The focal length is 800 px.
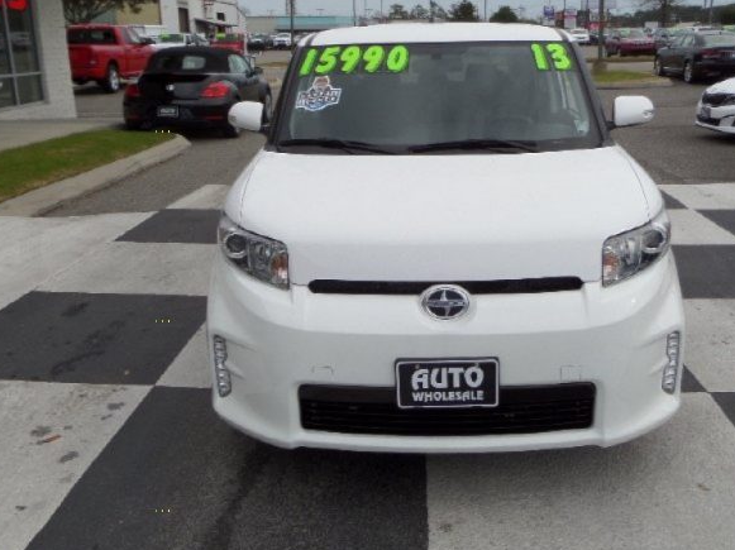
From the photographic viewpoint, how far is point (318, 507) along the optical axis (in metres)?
3.08

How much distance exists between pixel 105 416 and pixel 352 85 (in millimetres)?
2020

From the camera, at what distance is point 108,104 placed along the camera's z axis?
2131cm

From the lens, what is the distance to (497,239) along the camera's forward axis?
2.79 metres

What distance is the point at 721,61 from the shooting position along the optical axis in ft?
72.8

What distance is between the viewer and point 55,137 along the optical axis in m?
12.8

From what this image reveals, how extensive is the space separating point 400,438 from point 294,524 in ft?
1.77

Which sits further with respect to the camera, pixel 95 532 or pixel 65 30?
pixel 65 30

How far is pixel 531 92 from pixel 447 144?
608 millimetres

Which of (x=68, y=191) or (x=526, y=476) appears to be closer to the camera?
(x=526, y=476)

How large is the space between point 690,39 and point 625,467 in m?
23.8

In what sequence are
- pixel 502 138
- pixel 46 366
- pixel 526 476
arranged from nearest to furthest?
pixel 526 476 → pixel 502 138 → pixel 46 366

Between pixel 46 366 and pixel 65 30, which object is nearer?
pixel 46 366

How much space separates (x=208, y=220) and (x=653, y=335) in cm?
553

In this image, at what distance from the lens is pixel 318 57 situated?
4310mm

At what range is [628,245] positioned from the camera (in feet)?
9.50

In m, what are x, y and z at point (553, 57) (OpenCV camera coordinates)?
(0.99, -1.16, 4.19)

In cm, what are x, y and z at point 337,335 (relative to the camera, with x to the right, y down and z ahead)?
(-10, 21, 273)

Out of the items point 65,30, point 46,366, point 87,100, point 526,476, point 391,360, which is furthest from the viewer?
point 87,100

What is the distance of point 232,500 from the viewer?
124 inches

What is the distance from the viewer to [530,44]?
423 centimetres

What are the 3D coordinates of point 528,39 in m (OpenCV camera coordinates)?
(0.86, -1.27, 4.24)

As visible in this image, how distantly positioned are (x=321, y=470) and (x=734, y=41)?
23399 millimetres
